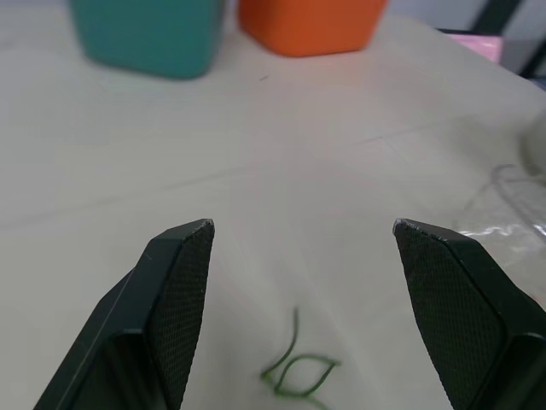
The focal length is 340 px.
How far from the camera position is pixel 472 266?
6.8 cm

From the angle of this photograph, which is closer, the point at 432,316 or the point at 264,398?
the point at 432,316

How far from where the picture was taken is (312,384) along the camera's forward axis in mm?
190

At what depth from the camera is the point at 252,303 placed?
8.48 inches

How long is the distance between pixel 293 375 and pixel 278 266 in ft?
0.238

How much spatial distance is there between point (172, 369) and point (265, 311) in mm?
153

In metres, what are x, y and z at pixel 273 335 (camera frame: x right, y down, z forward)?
(0.000, 0.080, 0.204)

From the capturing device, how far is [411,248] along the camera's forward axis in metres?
0.092

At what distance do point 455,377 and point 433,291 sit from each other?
18 mm

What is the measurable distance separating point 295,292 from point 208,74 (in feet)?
0.987

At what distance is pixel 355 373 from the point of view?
7.80 inches

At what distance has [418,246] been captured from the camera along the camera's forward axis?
88 millimetres

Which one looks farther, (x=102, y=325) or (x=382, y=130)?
(x=382, y=130)

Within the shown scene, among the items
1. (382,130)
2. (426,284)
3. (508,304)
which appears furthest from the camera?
(382,130)

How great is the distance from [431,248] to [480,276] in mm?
16

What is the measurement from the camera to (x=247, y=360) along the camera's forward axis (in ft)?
0.626

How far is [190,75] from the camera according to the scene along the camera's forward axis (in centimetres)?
38.7

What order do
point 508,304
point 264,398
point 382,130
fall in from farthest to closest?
1. point 382,130
2. point 264,398
3. point 508,304

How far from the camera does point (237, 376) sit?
0.600 ft

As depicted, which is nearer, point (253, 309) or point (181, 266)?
point (181, 266)

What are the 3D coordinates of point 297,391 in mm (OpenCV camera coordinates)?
(13, 105, 185)

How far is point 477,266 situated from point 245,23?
54.3 cm

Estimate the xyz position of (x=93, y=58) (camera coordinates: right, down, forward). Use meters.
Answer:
(-0.204, -0.163, 0.376)
